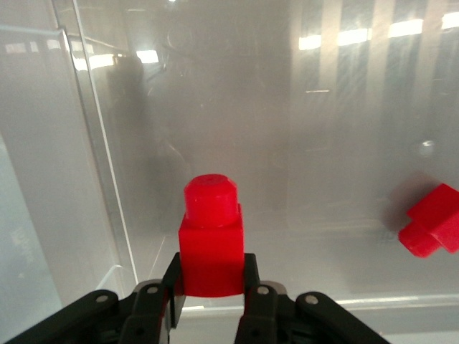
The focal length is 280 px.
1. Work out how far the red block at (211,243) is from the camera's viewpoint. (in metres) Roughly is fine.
0.13
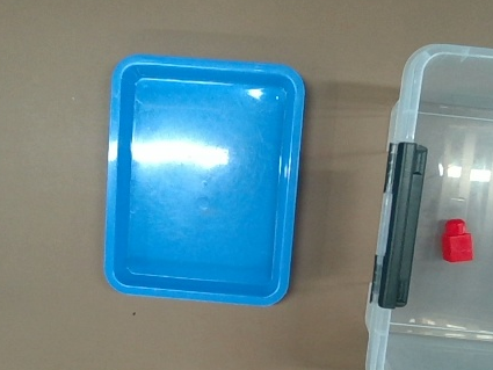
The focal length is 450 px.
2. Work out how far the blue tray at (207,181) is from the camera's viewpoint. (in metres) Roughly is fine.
0.65
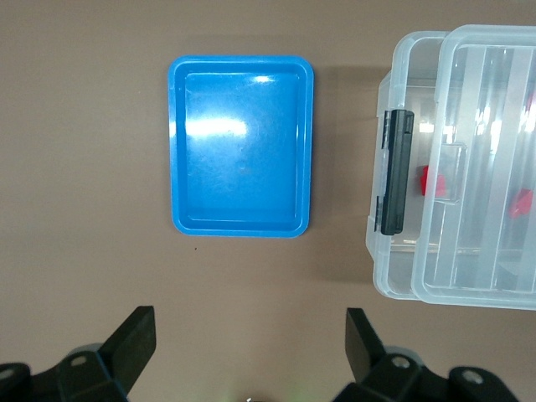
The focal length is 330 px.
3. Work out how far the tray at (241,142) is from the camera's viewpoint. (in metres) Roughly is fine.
0.63
